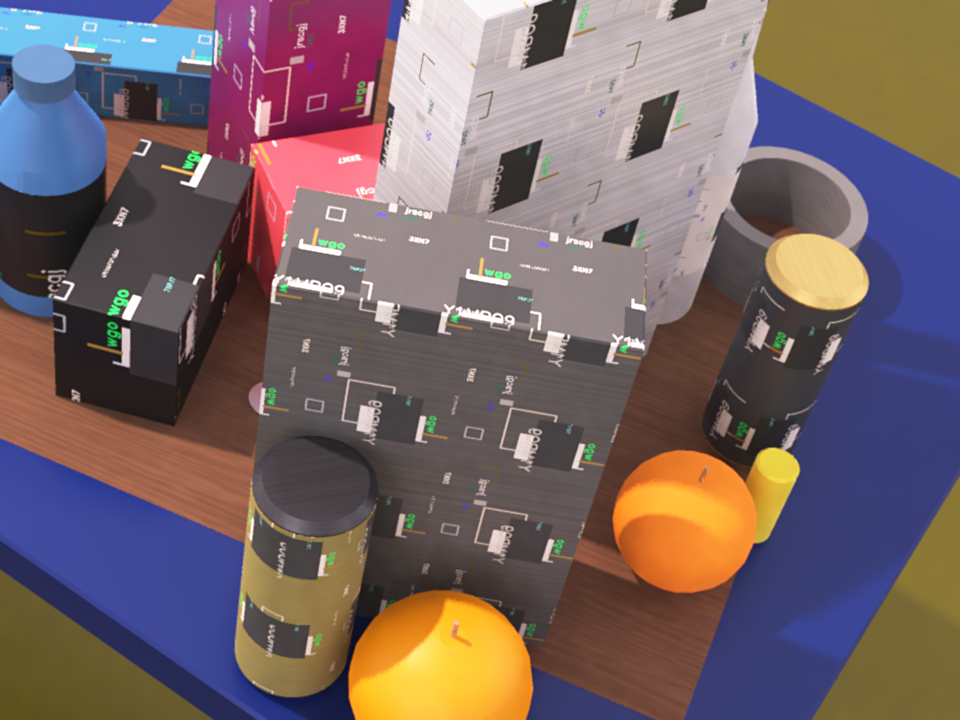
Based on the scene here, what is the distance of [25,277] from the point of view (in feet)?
2.961

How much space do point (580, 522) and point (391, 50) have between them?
47.6cm

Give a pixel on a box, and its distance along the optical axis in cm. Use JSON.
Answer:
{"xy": [153, 282], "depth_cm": 85.2}

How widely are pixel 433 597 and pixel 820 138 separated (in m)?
0.524

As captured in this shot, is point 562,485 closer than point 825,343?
Yes

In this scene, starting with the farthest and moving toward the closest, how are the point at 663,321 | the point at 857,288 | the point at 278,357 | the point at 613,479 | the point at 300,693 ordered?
the point at 663,321
the point at 613,479
the point at 857,288
the point at 300,693
the point at 278,357

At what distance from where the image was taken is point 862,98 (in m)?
2.443

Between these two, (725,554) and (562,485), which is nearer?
(562,485)

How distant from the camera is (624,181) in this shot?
0.831 m

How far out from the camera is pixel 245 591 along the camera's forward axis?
2.460ft

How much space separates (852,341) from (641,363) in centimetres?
13.6

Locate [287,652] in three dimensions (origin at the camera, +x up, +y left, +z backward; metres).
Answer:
(-0.130, 0.086, -0.758)

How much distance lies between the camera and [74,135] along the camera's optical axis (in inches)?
33.48

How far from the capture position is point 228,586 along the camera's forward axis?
2.710 ft

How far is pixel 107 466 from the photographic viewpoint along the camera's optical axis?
862 mm

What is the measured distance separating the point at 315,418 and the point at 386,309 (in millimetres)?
76

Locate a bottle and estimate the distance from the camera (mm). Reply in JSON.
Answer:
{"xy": [46, 177], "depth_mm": 850}

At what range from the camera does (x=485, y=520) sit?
763mm

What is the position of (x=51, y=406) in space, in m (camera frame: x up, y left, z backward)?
(-0.024, 0.222, -0.882)
